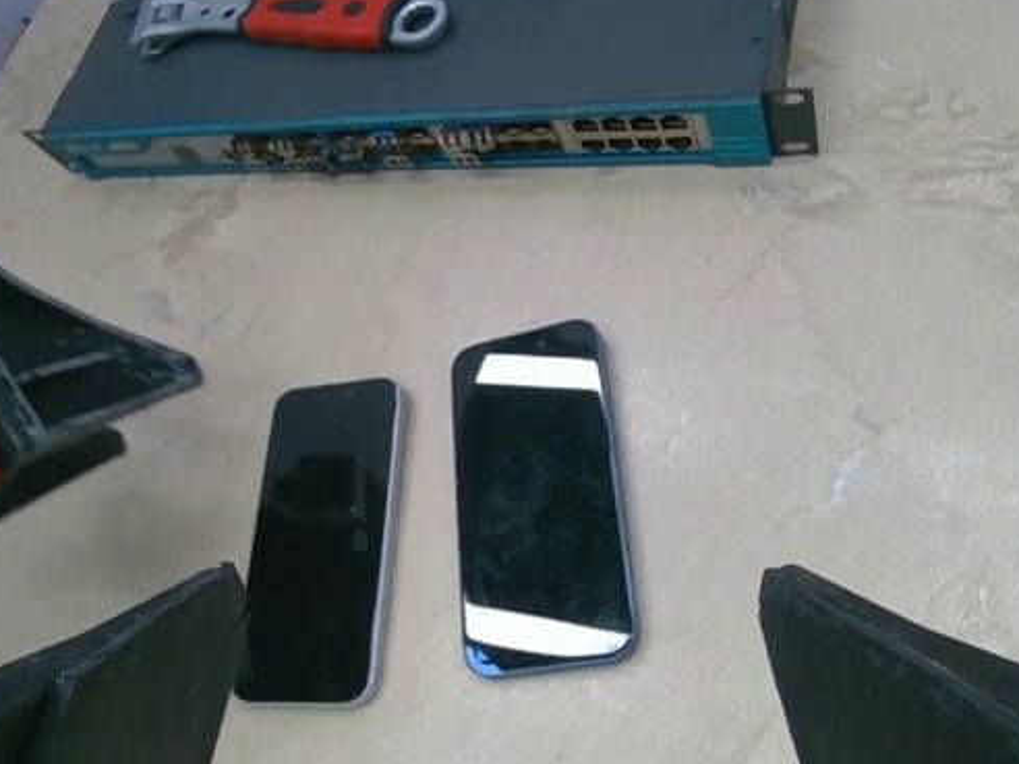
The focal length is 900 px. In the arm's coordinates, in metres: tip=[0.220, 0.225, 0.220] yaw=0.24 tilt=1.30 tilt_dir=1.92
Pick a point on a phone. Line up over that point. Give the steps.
Phone: at (551, 615)
Going straight down, the gripper lands at: (728, 695)
Gap right in the picture ≈ -0.063 m
Gap up in the picture ≈ 0.032 m
Picture right, in the arm's axes = (cos(yaw), sin(yaw)) = (cos(0.24), sin(0.24)) = (0.971, 0.238)
Picture up, in the arm's axes = (-sin(yaw), cos(yaw)) = (-0.238, 0.971)
Move = gap right · picture right + gap up · picture up = -0.063 · (0.971, 0.238) + 0.032 · (-0.238, 0.971) = (-0.069, 0.016) m
New position = tip + move = (0.220, 0.225) + (-0.069, 0.016) = (0.151, 0.241) m
Distance to move = √((-0.069)² + 0.016²) = 0.071 m
Lined up already (within 0.02 m)? 0.071 ≥ 0.02, so no
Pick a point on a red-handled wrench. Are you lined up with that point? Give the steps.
Red-handled wrench: at (336, 17)
Going straight down, the gripper lands at: (728, 695)
Gap right in the picture ≈ -0.157 m
Gap up in the picture ≈ 0.342 m
Picture right, in the arm's axes = (cos(yaw), sin(yaw)) = (cos(0.24), sin(0.24)) = (0.971, 0.238)
Picture up, in the arm's axes = (-sin(yaw), cos(yaw)) = (-0.238, 0.971)
Move = gap right · picture right + gap up · picture up = -0.157 · (0.971, 0.238) + 0.342 · (-0.238, 0.971) = (-0.234, 0.295) m
New position = tip + move = (0.220, 0.225) + (-0.234, 0.295) = (-0.014, 0.520) m
Distance to move = √((-0.234)² + 0.295²) = 0.377 m
Lined up (within 0.02 m)? 0.377 ≥ 0.02, so no
